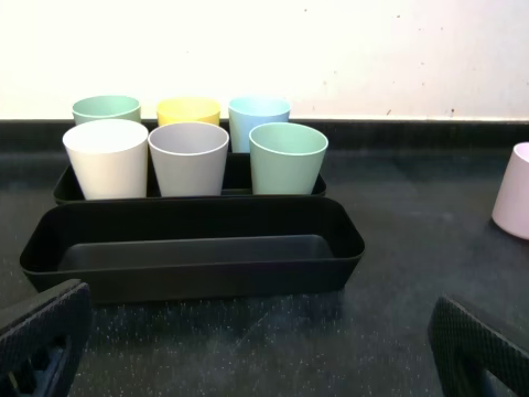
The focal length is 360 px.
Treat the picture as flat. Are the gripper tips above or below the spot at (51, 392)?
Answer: above
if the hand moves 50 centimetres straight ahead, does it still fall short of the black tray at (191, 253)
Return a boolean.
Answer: false
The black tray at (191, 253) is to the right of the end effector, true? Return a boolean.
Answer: false
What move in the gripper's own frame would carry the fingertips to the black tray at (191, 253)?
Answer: 5.9 centimetres left, then 11.4 centimetres down, then 19.5 centimetres forward
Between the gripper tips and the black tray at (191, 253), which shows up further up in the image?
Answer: the black tray at (191, 253)
